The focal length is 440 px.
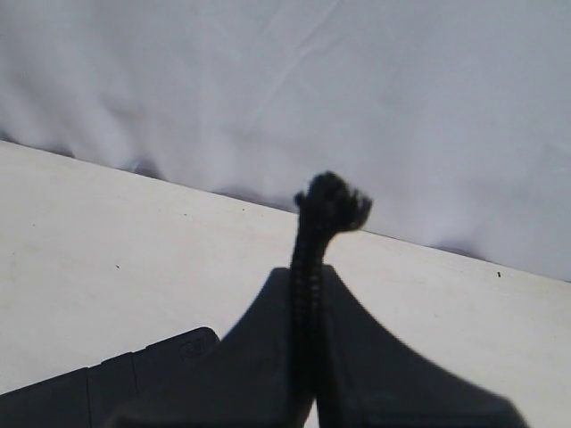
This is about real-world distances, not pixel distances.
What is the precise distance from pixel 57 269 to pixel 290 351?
19.44 inches

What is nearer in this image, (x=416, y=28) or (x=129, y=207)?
(x=416, y=28)

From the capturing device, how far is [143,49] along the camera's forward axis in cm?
43.3

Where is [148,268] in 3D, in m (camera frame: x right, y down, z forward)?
(-0.156, 0.083, 0.506)

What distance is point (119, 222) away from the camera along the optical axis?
545 mm

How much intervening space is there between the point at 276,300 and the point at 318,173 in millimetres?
412

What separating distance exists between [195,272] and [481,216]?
326mm

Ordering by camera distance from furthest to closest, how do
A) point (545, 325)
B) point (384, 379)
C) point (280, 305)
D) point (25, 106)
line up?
1. point (25, 106)
2. point (545, 325)
3. point (280, 305)
4. point (384, 379)

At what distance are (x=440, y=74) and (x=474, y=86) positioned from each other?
0.098 feet

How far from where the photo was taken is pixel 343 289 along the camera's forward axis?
0.099 m

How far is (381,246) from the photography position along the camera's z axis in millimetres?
543

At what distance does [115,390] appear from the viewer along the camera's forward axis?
37.1 centimetres

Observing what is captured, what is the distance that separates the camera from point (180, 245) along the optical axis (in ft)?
1.737

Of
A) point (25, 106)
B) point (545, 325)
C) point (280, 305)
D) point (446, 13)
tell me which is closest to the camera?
point (280, 305)

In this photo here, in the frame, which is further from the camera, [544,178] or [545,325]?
[545,325]

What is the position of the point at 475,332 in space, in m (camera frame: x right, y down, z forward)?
(0.206, 0.147, 0.479)

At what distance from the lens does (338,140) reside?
0.454 metres

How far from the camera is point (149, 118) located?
509 millimetres

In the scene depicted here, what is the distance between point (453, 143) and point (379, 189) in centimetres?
10.0

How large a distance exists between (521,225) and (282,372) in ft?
1.601

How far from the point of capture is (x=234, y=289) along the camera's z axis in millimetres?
497

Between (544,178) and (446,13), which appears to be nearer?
(446,13)

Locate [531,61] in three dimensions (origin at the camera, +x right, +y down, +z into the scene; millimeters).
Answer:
(190, -103, 342)
